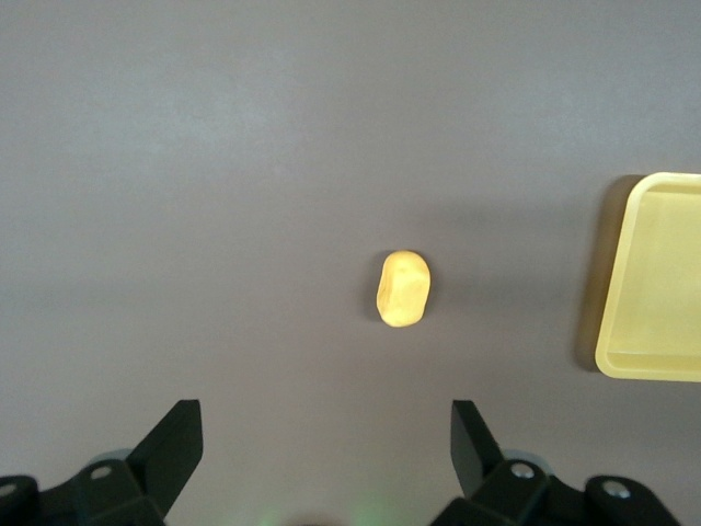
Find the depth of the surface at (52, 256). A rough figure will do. about 0.53 m
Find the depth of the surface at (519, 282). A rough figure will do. about 0.54 m
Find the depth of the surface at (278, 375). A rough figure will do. about 0.57 m
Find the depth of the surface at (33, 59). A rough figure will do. about 0.48 m
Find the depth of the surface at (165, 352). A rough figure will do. about 0.56 m
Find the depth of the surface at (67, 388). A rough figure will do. about 0.58 m
